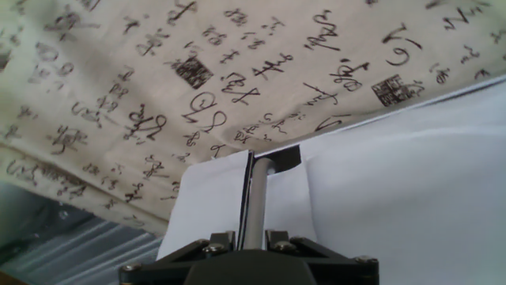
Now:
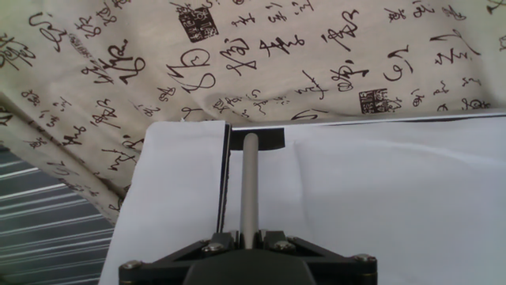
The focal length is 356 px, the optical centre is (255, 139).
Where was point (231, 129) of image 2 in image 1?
[253, 157]
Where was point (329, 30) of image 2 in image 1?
[308, 38]
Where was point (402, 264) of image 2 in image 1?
[422, 272]
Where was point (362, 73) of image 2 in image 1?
[363, 67]
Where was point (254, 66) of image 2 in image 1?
[258, 93]
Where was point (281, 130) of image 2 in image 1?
[297, 147]
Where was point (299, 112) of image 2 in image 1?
[320, 123]
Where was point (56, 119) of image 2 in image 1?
[115, 182]
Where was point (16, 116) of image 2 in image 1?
[89, 186]
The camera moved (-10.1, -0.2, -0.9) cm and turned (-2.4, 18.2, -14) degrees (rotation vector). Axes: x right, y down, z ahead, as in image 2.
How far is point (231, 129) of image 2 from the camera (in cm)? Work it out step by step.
Same point in image 1: (253, 157)
Lens distortion: small
With the camera's turn undone = (253, 157) rotated by (2.4, -18.2, 14) degrees = (134, 127)
Parallax in x = 134 − 231 = -97 px
Pixels from centre = 134 − 255 = -121 px
Depth = (focal length × move right − pixels from centre × move ahead) ÷ parallax = (356 × (-10.1) − (-121) × (-0.9)) ÷ (-97) = (-3595.6 − 108.9) ÷ (-97) = -3704.5 ÷ (-97) = 38.2 cm
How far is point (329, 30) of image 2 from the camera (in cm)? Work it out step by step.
Same point in image 1: (308, 38)
Lens distortion: small
With the camera's turn undone = (308, 38) rotated by (2.4, -18.2, 14) degrees = (220, 25)
Parallax in x = 220 − 329 = -109 px
Pixels from centre = 220 − 255 = -35 px
Depth = (focal length × move right − pixels from centre × move ahead) ÷ parallax = (356 × (-10.1) − (-35) × (-0.9)) ÷ (-109) = (-3595.6 − 31.5) ÷ (-109) = -3627.1 ÷ (-109) = 33.3 cm
